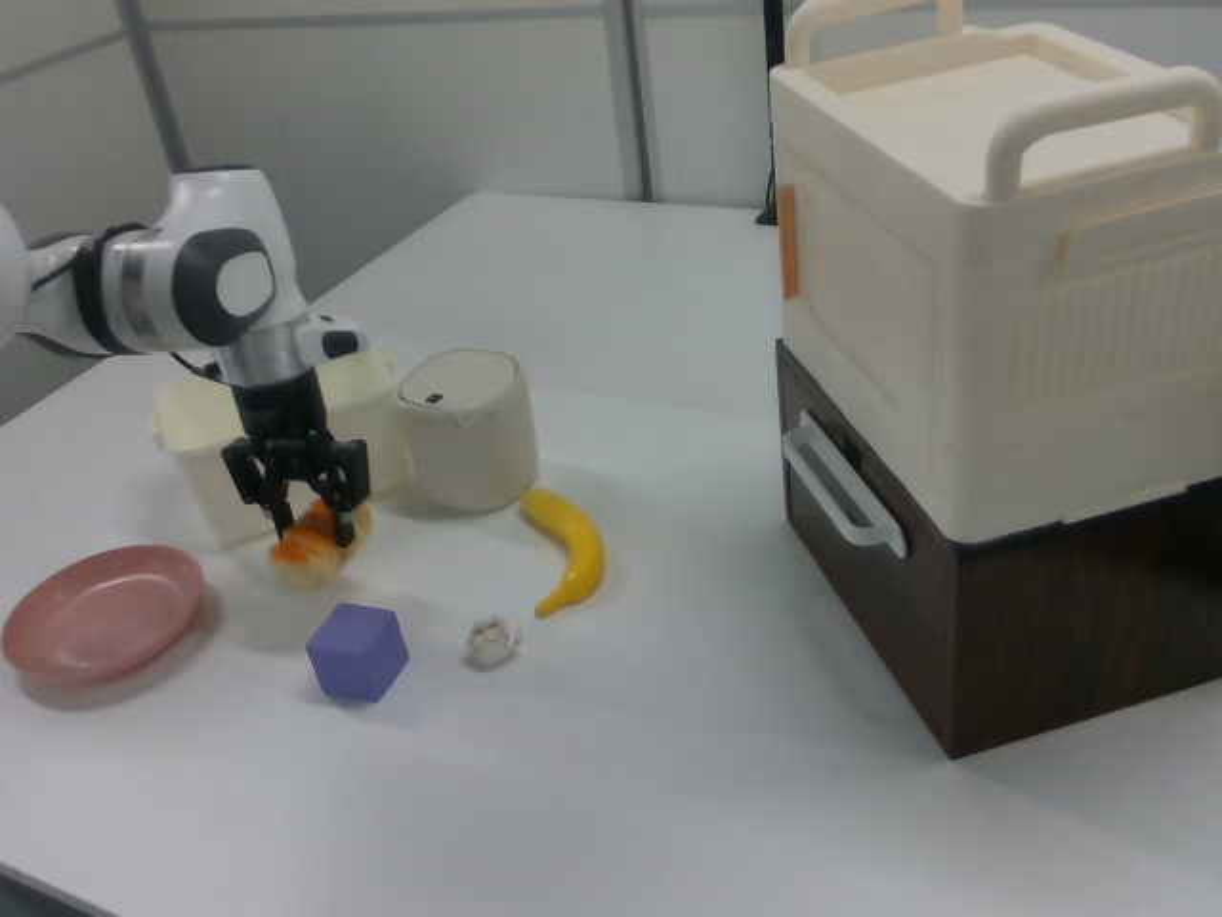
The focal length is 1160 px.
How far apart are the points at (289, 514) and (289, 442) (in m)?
0.10
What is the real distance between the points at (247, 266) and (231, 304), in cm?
3.6
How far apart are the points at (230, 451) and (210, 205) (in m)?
0.26
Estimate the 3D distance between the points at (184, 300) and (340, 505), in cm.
26.6
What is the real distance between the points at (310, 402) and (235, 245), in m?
0.17
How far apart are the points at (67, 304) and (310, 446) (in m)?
0.24
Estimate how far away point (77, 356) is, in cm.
93.8
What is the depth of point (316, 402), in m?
1.04
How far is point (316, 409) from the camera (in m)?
1.04
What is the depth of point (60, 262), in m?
0.90
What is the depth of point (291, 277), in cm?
99.8
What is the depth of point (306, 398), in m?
1.03
